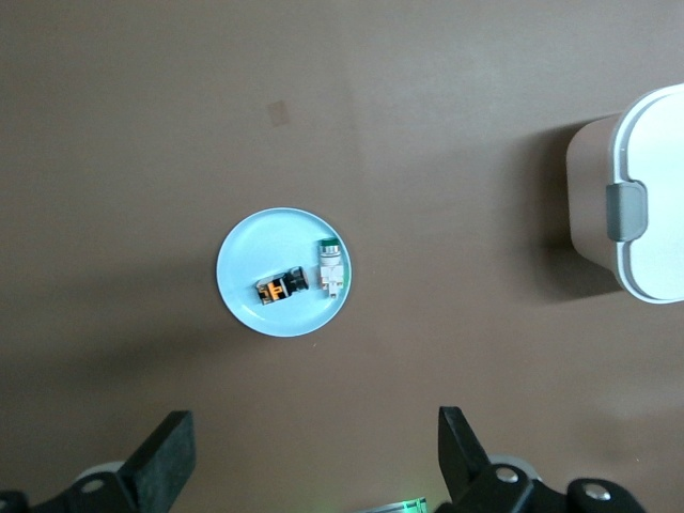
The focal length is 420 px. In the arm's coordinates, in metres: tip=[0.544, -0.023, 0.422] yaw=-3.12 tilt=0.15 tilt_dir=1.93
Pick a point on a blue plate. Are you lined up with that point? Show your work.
Blue plate: at (274, 241)
Spot straight below the gripper: (322, 235)
Offset right in the picture ≈ -0.068 m
Offset up in the picture ≈ -0.006 m
Picture right, in the arm's axes = (cos(yaw), sin(yaw)) = (cos(-3.12), sin(-3.12)) = (-1.000, -0.022)
Picture up, in the arm's axes = (-sin(yaw), cos(yaw)) = (0.022, -1.000)
Move = offset right × picture right + offset up × picture up = -0.068 × (-1.000, -0.022) + (-0.006) × (0.022, -1.000) = (0.068, 0.007) m
New position = tip + move = (0.544, -0.023) + (0.068, 0.007) = (0.612, -0.016) m
Distance to move = √(0.068² + 0.007²) = 0.068 m
Lined up (within 0.02 m)? 0.068 ≥ 0.02, so no
